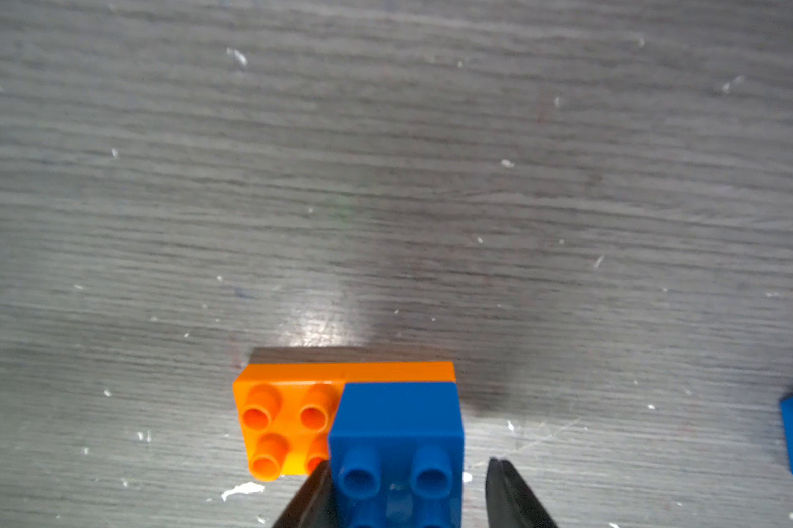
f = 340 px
how far is the hand from the orange brick at [278, 417] at the finger tips
Give it in cm.
=> Distance is 4.6 centimeters.
how far is the hand from the blue square brick at [399, 423] at the finger tips
Give it in cm.
=> Distance is 2.4 centimeters.
